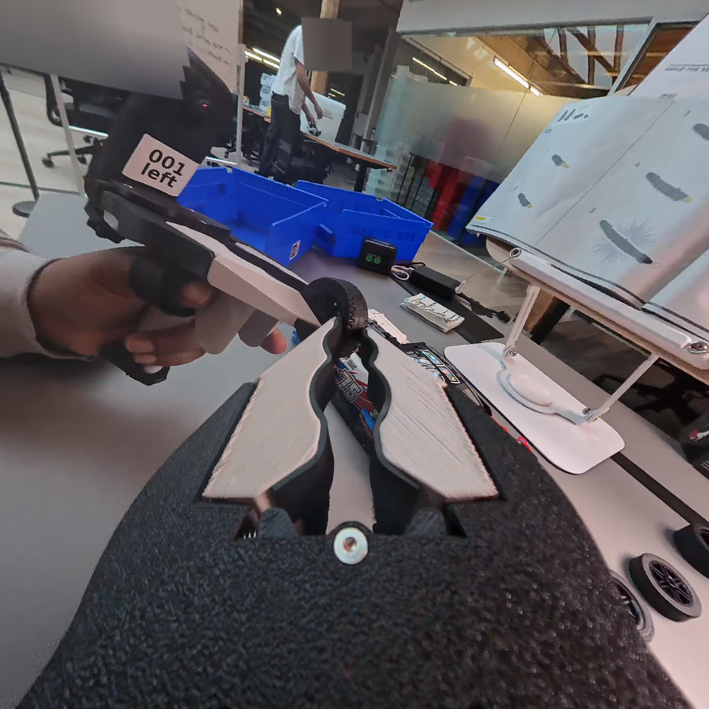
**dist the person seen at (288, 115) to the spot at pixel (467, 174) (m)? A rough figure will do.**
Between the person seen at (288, 115) and the spot at pixel (467, 174), the distance is 2.9 m.

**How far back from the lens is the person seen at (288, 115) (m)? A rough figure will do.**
Measured from the camera, the person seen at (288, 115) is 2.9 m away.

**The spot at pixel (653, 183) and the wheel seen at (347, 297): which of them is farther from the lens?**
Between the spot at pixel (653, 183) and the wheel seen at (347, 297), the object deeper in the scene is the spot at pixel (653, 183).

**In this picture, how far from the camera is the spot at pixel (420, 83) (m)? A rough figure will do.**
The image puts the spot at pixel (420, 83) at a depth of 4.7 m.

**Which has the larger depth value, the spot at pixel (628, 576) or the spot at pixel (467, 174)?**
Between the spot at pixel (628, 576) and the spot at pixel (467, 174), the one lying at greater depth is the spot at pixel (467, 174).

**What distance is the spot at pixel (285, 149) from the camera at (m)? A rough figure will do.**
The scene depth at the spot at pixel (285, 149) is 3.1 m.

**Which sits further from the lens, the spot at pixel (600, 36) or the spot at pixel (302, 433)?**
Of the spot at pixel (302, 433) and the spot at pixel (600, 36), the camera is farther from the spot at pixel (600, 36).

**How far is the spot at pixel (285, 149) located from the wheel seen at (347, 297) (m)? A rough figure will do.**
The wheel seen at (347, 297) lies at a distance from the spot at pixel (285, 149) of about 3.7 m.

